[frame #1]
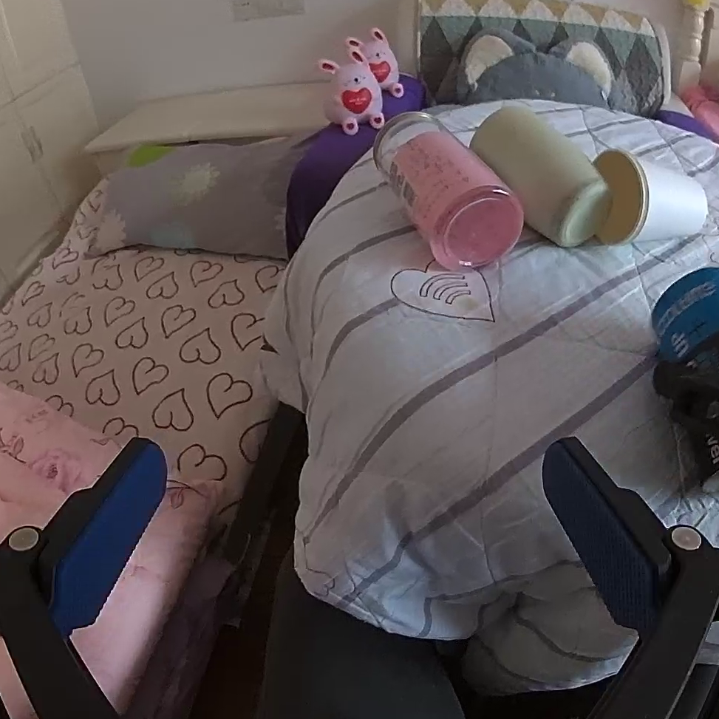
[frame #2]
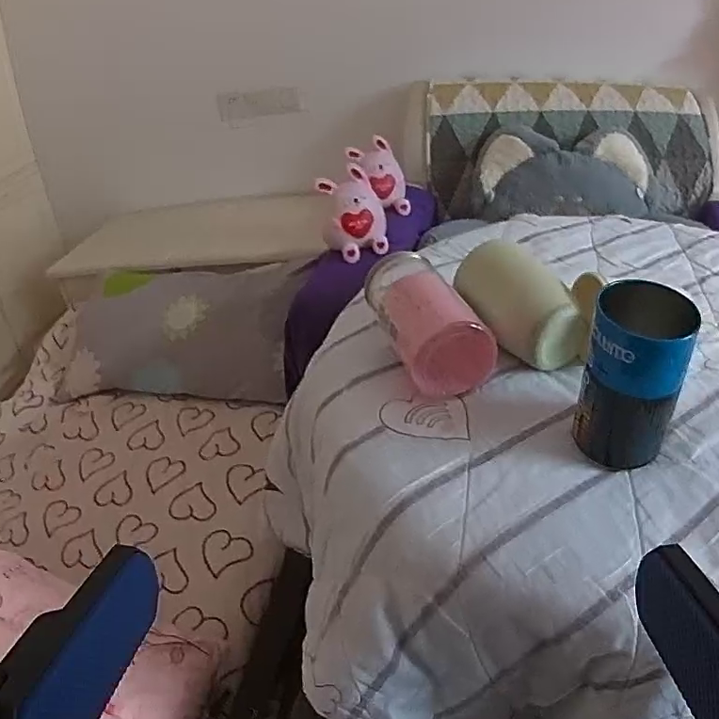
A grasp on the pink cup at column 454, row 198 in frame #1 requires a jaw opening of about 6 cm.
